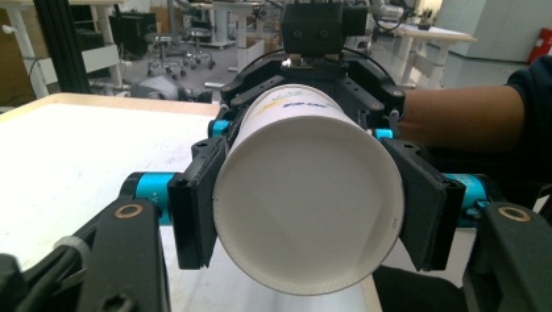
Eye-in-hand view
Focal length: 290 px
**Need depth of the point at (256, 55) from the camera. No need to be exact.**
3.0 m.

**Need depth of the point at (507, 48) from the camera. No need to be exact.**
4.6 m.

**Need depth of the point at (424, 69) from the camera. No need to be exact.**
2.8 m.

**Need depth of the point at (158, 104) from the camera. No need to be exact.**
0.6 m.

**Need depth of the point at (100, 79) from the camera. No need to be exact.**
2.6 m.

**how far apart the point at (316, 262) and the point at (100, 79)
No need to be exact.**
3.1 m.

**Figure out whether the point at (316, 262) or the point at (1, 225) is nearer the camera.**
The point at (316, 262).

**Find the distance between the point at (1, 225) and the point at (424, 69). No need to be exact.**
3.2 m.

